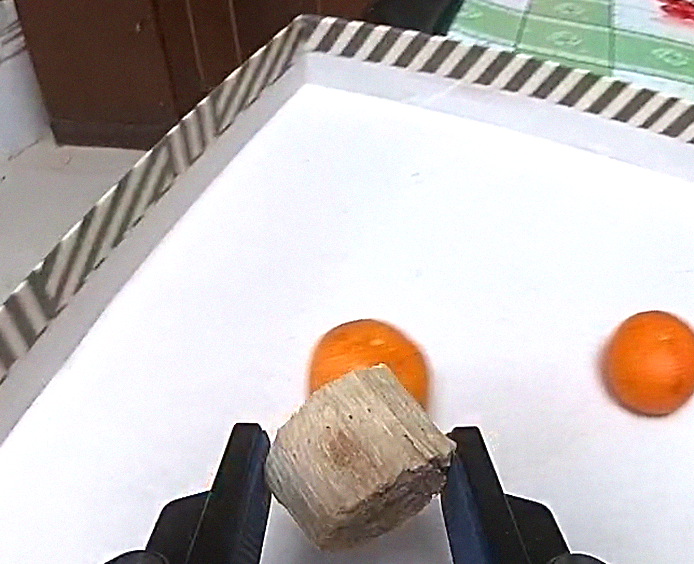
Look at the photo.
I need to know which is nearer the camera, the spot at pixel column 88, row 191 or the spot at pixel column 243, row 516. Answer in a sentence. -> Of the spot at pixel column 88, row 191 and the spot at pixel column 243, row 516, the lower depth value goes to the spot at pixel column 243, row 516.
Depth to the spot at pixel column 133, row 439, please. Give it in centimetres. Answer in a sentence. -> Measured from the camera, the spot at pixel column 133, row 439 is 17.9 centimeters away.
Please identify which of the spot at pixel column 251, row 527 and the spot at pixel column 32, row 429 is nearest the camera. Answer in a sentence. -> Between the spot at pixel column 251, row 527 and the spot at pixel column 32, row 429, the one that comes first in depth is the spot at pixel column 251, row 527.
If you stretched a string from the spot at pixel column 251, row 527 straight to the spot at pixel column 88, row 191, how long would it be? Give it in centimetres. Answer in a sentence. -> A string stretched from the spot at pixel column 251, row 527 to the spot at pixel column 88, row 191 would measure 159.4 centimeters.
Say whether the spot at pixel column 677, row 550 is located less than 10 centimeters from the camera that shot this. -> No.
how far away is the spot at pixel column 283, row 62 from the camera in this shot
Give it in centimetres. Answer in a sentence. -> The spot at pixel column 283, row 62 sits 28.4 centimeters from the camera.
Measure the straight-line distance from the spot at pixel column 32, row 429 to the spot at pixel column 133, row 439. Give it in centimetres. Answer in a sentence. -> Between the spot at pixel column 32, row 429 and the spot at pixel column 133, row 439, the distance is 3.2 centimeters.
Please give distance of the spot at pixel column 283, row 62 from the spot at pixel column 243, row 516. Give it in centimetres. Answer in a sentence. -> The real-world distance between the spot at pixel column 283, row 62 and the spot at pixel column 243, row 516 is approximately 23.2 centimeters.
